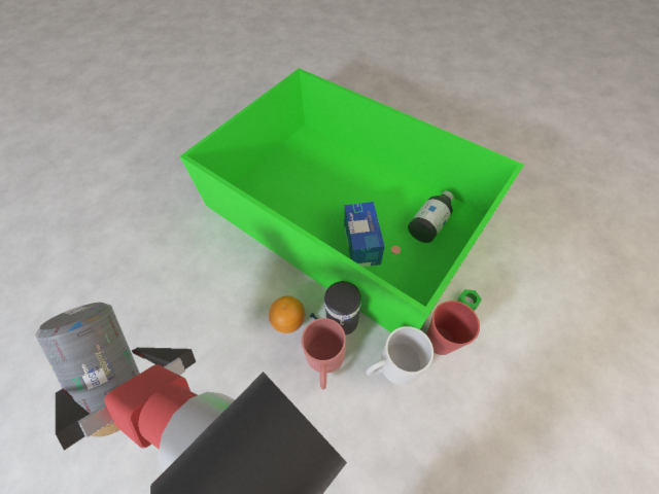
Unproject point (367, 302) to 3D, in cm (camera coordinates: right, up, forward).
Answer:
(7.2, -10.6, 65.6)

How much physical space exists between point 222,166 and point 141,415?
25.65 inches

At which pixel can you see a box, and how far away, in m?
(363,234), 0.721 m

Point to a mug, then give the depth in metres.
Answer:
(405, 355), 0.665 metres

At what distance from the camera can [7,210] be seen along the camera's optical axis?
89.2 centimetres

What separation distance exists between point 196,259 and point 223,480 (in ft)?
2.144

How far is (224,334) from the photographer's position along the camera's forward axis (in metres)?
0.701

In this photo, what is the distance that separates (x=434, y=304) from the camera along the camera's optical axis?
0.544m

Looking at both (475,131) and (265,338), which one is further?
(475,131)

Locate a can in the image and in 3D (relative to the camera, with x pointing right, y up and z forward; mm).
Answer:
[343,305], at (24, -102, 598)

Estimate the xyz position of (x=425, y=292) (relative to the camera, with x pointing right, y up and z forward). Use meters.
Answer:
(0.206, -0.098, 0.734)

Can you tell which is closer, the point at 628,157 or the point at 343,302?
the point at 343,302

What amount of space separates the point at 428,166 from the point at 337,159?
252mm

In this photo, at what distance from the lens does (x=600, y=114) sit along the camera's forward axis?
1.021m

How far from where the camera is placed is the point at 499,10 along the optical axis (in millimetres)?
1361

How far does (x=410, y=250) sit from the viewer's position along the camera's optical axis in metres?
0.790

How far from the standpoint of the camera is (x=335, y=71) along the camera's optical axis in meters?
1.176

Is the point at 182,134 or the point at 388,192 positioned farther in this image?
the point at 182,134

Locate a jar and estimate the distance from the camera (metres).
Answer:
(88, 355), 0.392 metres

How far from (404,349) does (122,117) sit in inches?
42.67

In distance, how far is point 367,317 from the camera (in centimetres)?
71.2
